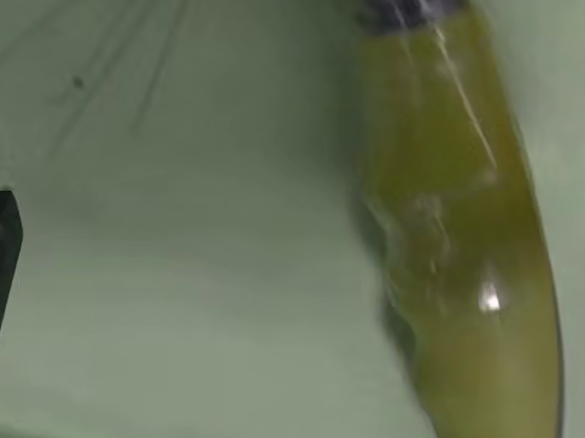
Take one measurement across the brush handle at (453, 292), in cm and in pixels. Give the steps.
Real span ≈ 2.8 cm
Opposite edges: (394, 306), (549, 270)
Span in the image = √((549 − 394)² + (306 − 270)²) = 159 px
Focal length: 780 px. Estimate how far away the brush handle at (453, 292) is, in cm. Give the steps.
Depth = focal length × real span ÷ span in the image = 780 × 2.8 ÷ 159 = 13.7 cm
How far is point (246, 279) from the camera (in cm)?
16.4
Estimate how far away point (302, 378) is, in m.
0.171
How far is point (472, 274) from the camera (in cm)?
13.5
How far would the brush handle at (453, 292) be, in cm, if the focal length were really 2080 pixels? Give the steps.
Depth = focal length × real span ÷ span in the image = 2080 × 2.8 ÷ 159 = 36.6 cm
